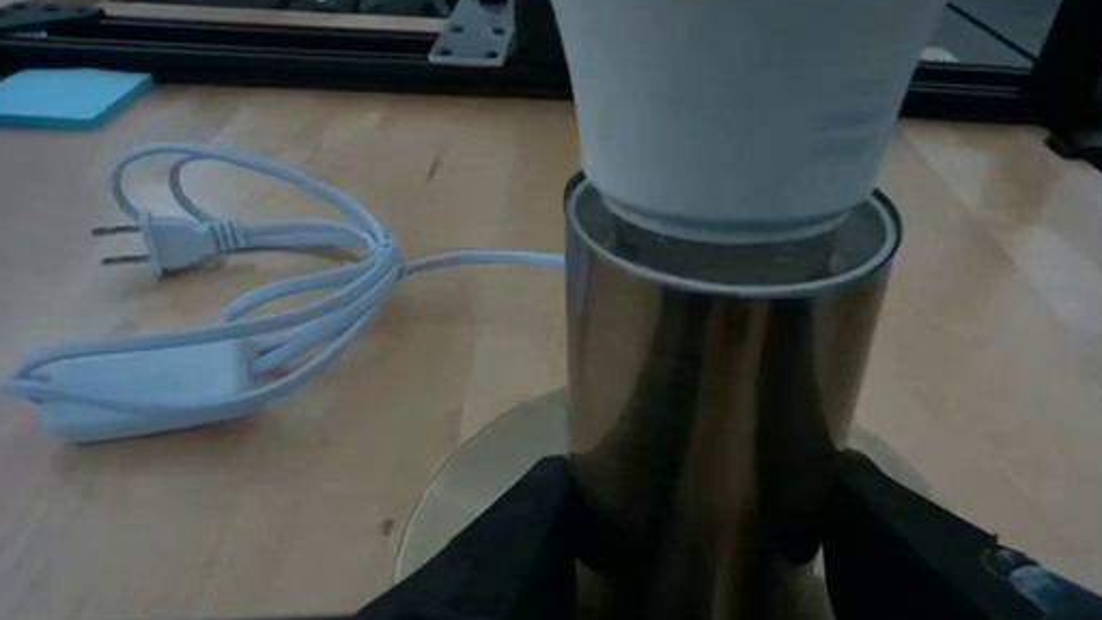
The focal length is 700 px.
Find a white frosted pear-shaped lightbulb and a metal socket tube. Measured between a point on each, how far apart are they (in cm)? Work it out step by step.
White frosted pear-shaped lightbulb: pixel (745, 67), depth: about 5.6 cm
Metal socket tube: pixel (715, 328), depth: about 6.9 cm
Difference in the image plane: about 2.0 cm
Depth difference = 6.9 - 5.6 = 1.3 cm
Straight-line distance = sqrt(difference in the image plane^2 + depth difference^2) = sqrt(2.0^2 + 1.3^2) = 2.4 cm
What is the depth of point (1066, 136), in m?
0.474
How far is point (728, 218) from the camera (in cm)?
6.6
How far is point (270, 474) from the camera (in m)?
0.217
